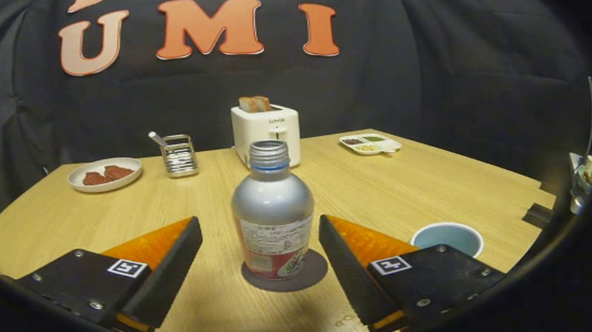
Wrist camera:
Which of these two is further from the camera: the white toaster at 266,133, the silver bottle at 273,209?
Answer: white toaster
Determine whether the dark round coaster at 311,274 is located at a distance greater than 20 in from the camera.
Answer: Nope
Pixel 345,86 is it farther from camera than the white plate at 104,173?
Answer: Yep
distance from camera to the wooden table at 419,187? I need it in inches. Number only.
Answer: 15.1
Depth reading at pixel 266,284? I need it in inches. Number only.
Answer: 7.8
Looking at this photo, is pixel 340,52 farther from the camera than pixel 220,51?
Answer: Yep
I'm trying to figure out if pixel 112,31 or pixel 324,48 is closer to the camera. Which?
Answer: pixel 112,31
